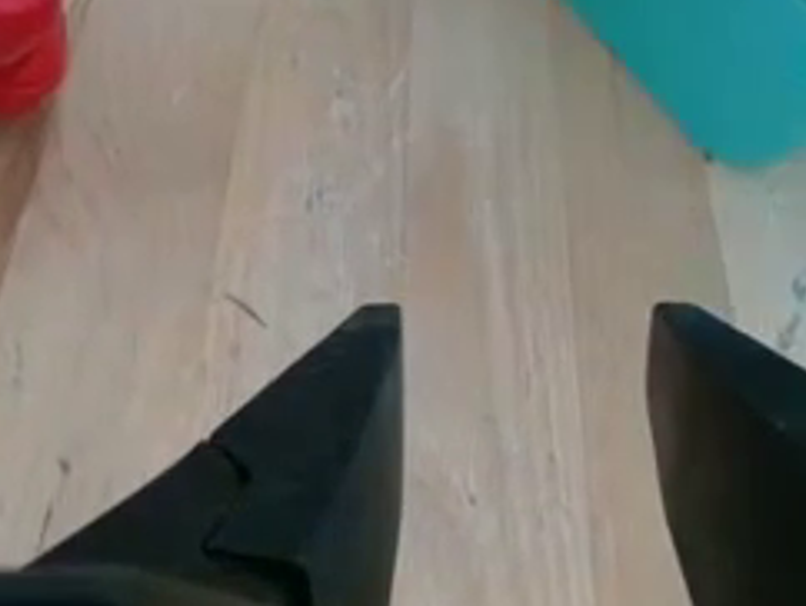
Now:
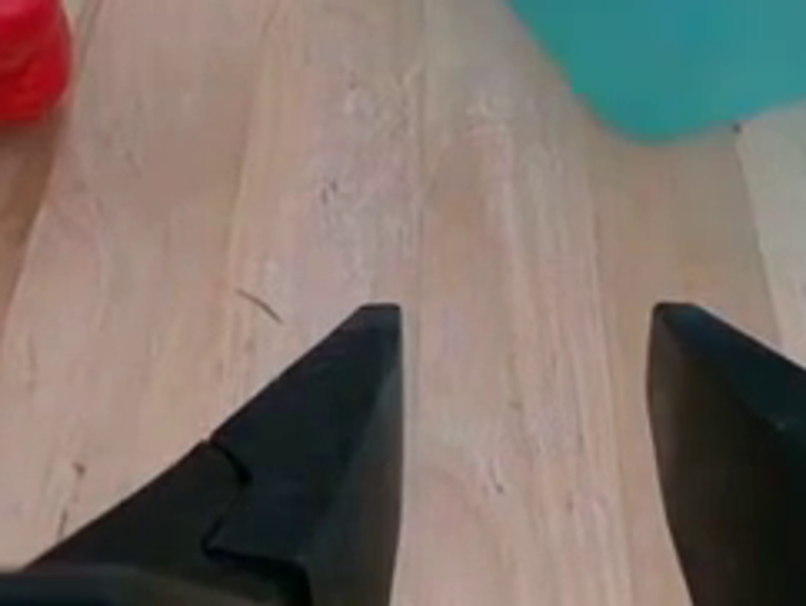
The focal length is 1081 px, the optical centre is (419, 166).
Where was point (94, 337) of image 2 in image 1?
[81, 335]
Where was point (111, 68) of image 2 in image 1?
[101, 62]
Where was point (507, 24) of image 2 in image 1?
[491, 40]
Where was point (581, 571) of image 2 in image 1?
[548, 583]
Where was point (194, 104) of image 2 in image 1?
[183, 104]
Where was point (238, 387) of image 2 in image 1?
[222, 391]
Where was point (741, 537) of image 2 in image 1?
on the gripper
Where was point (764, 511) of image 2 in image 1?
on the gripper
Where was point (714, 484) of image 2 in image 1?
on the gripper
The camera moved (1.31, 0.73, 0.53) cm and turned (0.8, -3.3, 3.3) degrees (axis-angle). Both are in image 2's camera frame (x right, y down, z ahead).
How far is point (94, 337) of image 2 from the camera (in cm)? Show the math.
Match in image 1: (81, 335)
Lens distortion: small
Corrected for the turn = (81, 335) rotated by (-0.8, 3.3, -3.3) degrees = (158, 365)
Parallax in x = 158 - 94 = 64 px
Pixels from centre = 158 - 419 = -261 px
Depth = (focal length * move right - pixels from centre * move ahead) / parallax = (1081 * 1.31 - (-261) * 0.53) / 64 = (1416.11 - (-138.33)) / 64 = 1554.44 / 64 = 24.3 cm
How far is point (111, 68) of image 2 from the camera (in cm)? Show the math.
Match in image 1: (101, 62)
Lens distortion: small
Corrected for the turn = (101, 62) rotated by (-0.8, 3.3, -3.3) degrees = (163, 95)
Parallax in x = 163 - 111 = 52 px
Pixels from centre = 163 - 419 = -256 px
Depth = (focal length * move right - pixels from centre * move ahead) / parallax = (1081 * 1.31 - (-256) * 0.53) / 52 = (1416.11 - (-135.68)) / 52 = 1551.79 / 52 = 29.8 cm
